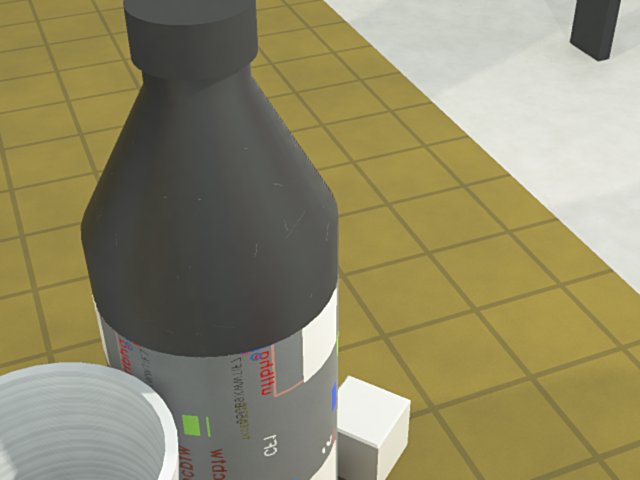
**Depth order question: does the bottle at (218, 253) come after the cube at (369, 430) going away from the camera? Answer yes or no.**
no

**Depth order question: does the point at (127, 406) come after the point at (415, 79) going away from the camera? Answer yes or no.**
no

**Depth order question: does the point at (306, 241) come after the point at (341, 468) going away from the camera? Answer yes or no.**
no

